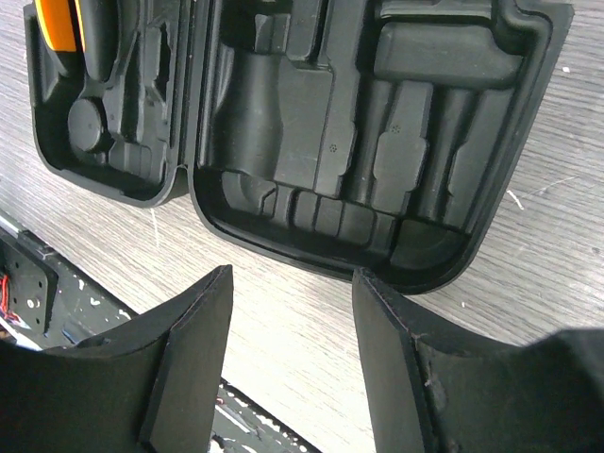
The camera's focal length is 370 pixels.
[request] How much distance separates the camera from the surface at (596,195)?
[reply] 14.0 cm.
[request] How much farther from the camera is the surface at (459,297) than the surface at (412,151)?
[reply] By about 2.4 cm.
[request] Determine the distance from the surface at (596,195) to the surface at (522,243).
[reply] I get 3.1 cm.
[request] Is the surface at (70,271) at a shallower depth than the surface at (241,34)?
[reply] no
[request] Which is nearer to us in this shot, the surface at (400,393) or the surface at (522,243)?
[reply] That's the surface at (400,393).
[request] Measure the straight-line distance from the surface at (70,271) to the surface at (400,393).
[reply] ~33.0 cm
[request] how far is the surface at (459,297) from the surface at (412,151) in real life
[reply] About 7.3 cm.
